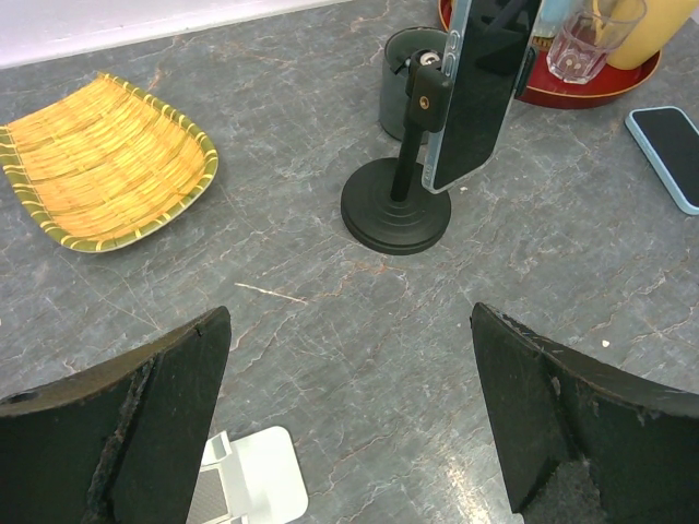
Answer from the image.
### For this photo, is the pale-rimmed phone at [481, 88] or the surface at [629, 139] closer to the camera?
The pale-rimmed phone at [481, 88] is the nearer one.

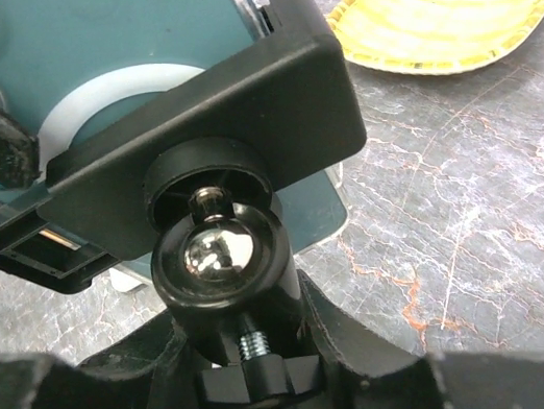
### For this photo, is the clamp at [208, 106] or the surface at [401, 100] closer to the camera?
The clamp at [208, 106] is the nearer one.

